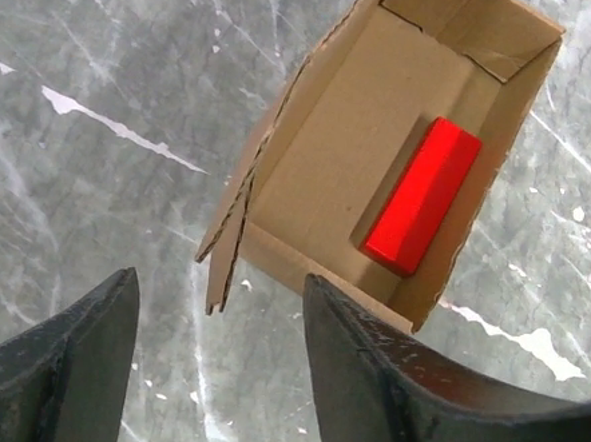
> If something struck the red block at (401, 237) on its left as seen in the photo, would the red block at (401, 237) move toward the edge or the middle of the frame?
the edge
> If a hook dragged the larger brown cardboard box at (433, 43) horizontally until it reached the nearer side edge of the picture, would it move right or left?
right
